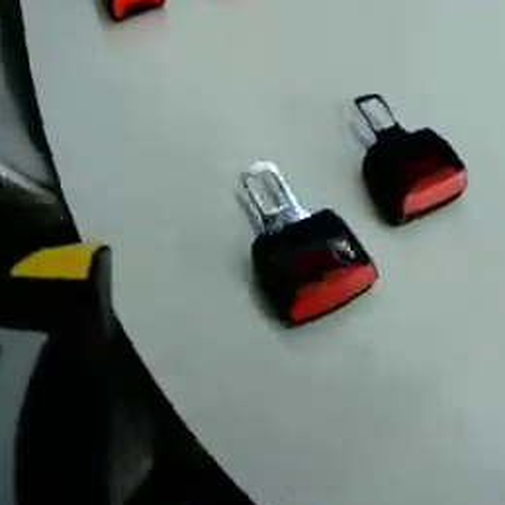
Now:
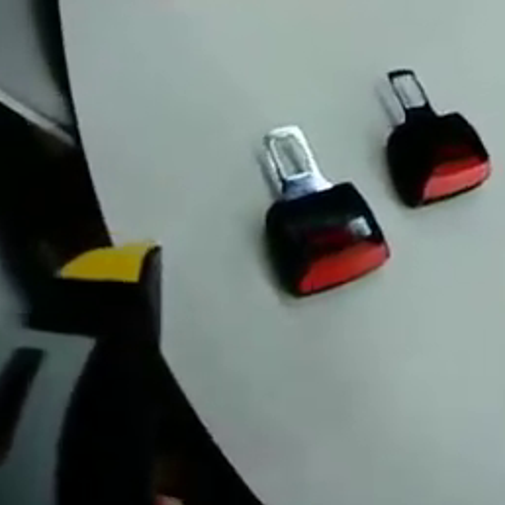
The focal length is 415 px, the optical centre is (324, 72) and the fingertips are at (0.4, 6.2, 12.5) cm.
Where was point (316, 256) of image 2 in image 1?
[305, 284]
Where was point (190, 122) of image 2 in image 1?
[170, 168]
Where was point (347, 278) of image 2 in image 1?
[338, 303]
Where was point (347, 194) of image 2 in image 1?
[327, 221]
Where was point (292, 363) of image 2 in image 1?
[298, 389]
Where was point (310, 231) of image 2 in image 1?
[295, 261]
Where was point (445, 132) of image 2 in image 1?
[417, 148]
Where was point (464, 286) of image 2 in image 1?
[457, 292]
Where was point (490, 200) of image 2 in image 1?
[473, 209]
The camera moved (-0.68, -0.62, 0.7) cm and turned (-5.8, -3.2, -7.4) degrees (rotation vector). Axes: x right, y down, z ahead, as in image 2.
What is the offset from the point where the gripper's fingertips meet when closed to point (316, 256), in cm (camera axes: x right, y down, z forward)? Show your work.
In image 1: (305, 284)
Lens distortion: too large to triangulate
Depth: about 17.5 cm
Right of the camera: about -0.4 cm
Down from the camera: about 8.4 cm
Offset = (right, down, depth) - fingertips = (-0.4, 8.4, 17.5) - (0.4, 6.2, 12.5) = (-0.8, 2.2, 5.0) cm
Between the fingers? no
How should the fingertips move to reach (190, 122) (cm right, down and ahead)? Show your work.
In image 1: (170, 168)
Lens distortion: too large to triangulate
Depth: about 23.0 cm
Right of the camera: about -7.8 cm
Down from the camera: about 2.9 cm
Offset = (right, down, depth) - fingertips = (-7.8, 2.9, 23.0) - (0.4, 6.2, 12.5) = (-8.2, -3.3, 10.5) cm
Between the fingers? no
